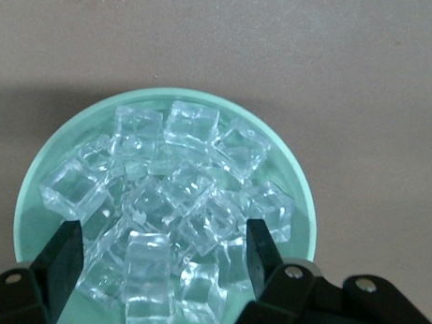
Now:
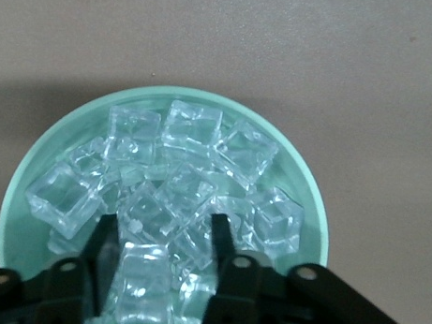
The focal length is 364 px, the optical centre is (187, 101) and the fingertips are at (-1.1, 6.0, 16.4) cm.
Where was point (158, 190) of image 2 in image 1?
[160, 184]
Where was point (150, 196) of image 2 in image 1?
[153, 189]
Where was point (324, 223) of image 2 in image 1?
[313, 214]
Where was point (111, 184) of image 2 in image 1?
[117, 179]
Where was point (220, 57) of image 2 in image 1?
[218, 61]
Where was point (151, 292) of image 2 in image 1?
[154, 275]
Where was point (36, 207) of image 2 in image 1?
[48, 199]
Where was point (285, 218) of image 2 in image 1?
[277, 209]
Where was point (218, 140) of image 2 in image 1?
[216, 137]
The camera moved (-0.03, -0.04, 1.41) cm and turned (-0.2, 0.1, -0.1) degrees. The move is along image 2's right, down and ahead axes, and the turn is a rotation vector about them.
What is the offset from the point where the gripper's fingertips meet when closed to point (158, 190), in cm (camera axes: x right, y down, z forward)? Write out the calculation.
Same point in image 1: (160, 184)
Lens distortion: small
Corrected for the turn = (160, 184) rotated by (0.2, -0.1, 0.1) degrees = (159, 183)
Disparity in y = 183 - 190 = -7 px, too small to triangulate
Depth by eye ~ 17.5 cm
Right of the camera = (x - centre x) * depth / focal length = (158 - 187) * 17.5 / 364 = -1.4 cm
Down from the camera = (y - centre y) * depth / focal length = (190 - 101) * 17.5 / 364 = 4.3 cm
From the fingertips = (right, down, depth) - fingertips = (-1.4, 4.3, 17.5) - (-1.1, 6.0, 16.4) = (-0.3, -1.7, 1.1) cm
Between the fingers? maybe
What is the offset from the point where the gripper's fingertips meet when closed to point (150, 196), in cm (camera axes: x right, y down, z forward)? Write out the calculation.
Same point in image 1: (153, 189)
Lens distortion: small
Corrected for the turn = (153, 189) rotated by (0.2, -0.1, 0.1) degrees = (152, 188)
Disparity in y = 188 - 196 = -8 px, too small to triangulate
Depth by eye ~ 17.5 cm
Right of the camera = (x - centre x) * depth / focal length = (150 - 187) * 17.5 / 364 = -1.8 cm
Down from the camera = (y - centre y) * depth / focal length = (196 - 101) * 17.5 / 364 = 4.6 cm
From the fingertips = (right, down, depth) - fingertips = (-1.8, 4.6, 17.5) - (-1.1, 6.0, 16.4) = (-0.7, -1.4, 1.1) cm
Between the fingers? maybe
